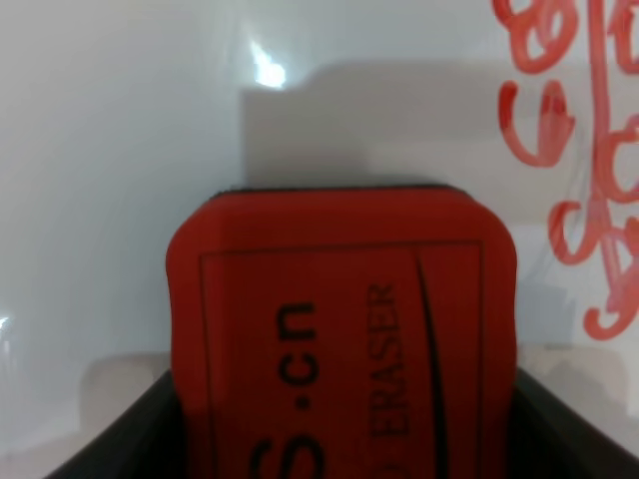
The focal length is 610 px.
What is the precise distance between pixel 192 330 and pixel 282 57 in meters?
0.046

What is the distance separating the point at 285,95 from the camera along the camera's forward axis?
100mm

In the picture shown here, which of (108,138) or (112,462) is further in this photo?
(108,138)

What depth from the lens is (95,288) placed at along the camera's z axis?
0.107 m

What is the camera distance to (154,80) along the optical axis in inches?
3.88

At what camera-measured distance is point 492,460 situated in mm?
99

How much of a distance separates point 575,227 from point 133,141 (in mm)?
78

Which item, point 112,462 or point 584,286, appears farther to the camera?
point 584,286

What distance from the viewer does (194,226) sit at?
89 millimetres

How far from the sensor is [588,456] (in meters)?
0.079

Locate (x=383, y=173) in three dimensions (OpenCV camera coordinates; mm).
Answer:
(11, -11, 105)

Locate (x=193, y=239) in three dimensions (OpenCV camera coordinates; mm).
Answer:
(-18, 0, 89)

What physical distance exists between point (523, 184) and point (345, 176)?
0.102ft

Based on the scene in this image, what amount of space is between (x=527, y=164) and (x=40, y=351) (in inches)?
3.63

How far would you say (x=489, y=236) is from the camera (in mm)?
91

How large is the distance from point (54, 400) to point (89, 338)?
0.047 ft

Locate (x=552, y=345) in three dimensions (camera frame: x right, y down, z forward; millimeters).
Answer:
(44, 21, 116)

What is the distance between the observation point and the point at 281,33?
0.321 ft

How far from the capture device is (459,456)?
0.320ft

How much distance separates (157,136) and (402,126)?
1.61 inches

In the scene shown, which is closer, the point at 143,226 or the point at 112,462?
the point at 112,462
